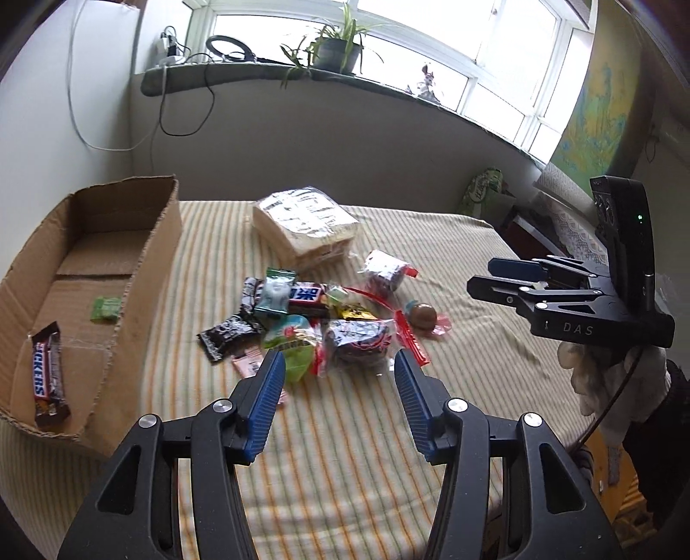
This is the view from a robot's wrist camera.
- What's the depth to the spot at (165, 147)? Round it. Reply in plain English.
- Close to 0.52 m.
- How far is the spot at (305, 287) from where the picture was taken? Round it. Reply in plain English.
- Roughly 0.22 m from the viewpoint.
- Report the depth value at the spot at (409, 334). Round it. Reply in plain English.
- Its depth is about 0.21 m.
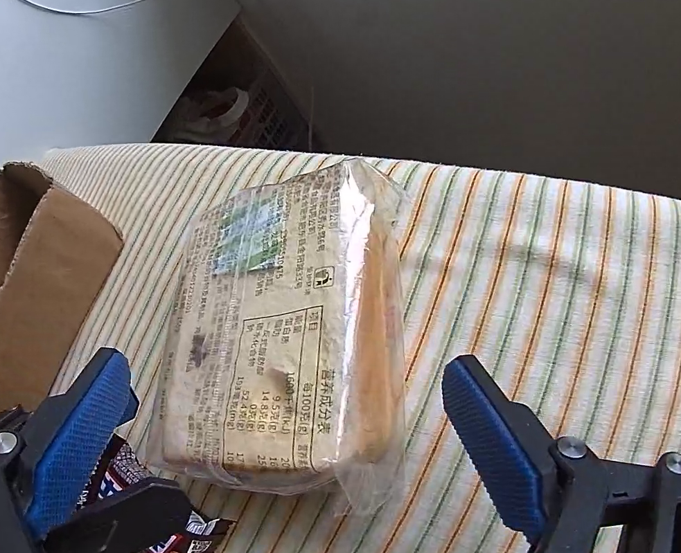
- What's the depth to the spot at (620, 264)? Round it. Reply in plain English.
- Close to 0.13 m.
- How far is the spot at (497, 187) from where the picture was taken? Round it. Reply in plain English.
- Roughly 0.16 m from the viewpoint.
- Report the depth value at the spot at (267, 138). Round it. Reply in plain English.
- Its depth is about 0.76 m.
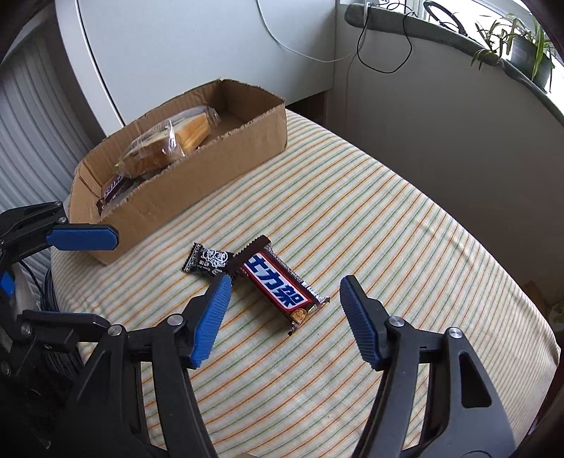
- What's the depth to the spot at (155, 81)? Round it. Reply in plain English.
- Close to 0.29 m.
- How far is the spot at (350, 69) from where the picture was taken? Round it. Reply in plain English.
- Roughly 0.51 m from the viewpoint.
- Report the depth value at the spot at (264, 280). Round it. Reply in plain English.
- Its depth is about 0.15 m.
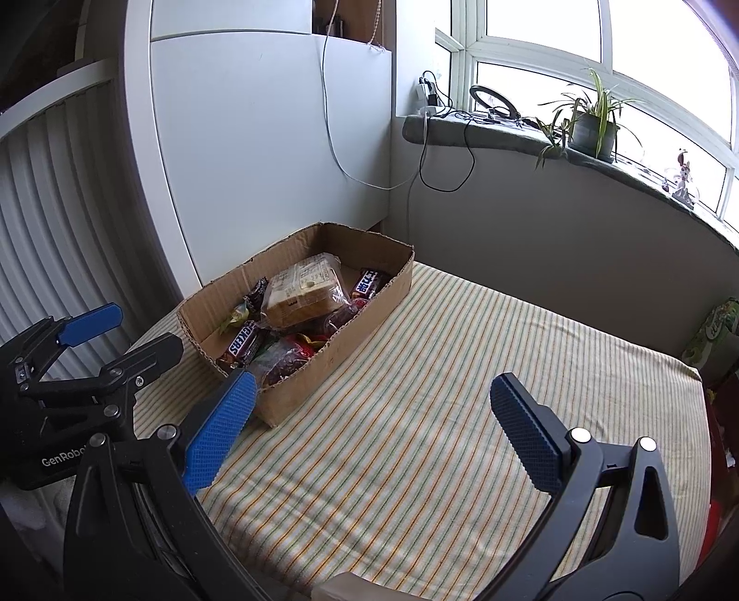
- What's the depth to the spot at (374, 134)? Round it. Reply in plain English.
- Close to 0.66 m.
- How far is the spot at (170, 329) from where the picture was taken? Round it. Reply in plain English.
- Roughly 0.32 m from the viewpoint.
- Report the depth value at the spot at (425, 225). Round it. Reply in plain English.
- Its depth is about 0.82 m.
